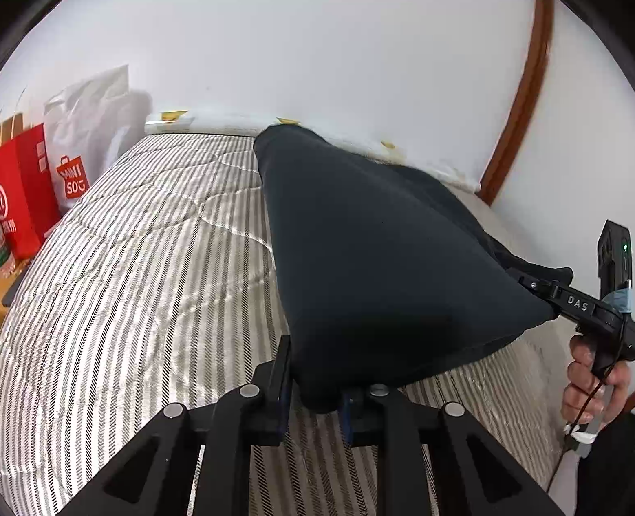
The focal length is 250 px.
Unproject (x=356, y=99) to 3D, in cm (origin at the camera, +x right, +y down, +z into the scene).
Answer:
(9.2, -37.2, 49.6)

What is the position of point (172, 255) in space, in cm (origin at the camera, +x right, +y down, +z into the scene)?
(-12.3, -0.4, 18.7)

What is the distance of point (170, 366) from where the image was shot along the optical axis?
120mm

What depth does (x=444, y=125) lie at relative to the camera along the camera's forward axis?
0.56 meters

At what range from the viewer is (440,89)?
1.610ft

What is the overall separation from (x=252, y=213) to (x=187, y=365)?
6.95 inches

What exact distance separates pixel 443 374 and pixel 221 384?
16.1 centimetres

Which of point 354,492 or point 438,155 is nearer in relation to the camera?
point 354,492

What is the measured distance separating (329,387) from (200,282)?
0.441ft

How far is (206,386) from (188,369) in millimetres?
15

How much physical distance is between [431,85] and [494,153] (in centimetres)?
35.3

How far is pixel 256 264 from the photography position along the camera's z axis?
205 millimetres

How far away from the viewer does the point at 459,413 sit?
0.192ft

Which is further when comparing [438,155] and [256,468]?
[438,155]

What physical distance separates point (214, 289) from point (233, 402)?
0.12m

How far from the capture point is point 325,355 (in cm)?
8.3

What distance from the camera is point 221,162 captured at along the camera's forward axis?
348mm

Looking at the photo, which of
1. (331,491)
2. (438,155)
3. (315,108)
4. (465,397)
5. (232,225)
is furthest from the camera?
(438,155)

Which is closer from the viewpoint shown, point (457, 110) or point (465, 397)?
point (465, 397)

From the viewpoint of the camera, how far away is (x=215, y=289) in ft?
0.57

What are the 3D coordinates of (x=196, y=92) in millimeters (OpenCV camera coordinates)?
(-255, -364, 407)

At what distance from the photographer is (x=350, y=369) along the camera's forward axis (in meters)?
0.08

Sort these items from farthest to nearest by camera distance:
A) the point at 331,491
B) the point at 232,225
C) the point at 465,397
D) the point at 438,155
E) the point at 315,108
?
the point at 438,155 → the point at 315,108 → the point at 232,225 → the point at 465,397 → the point at 331,491
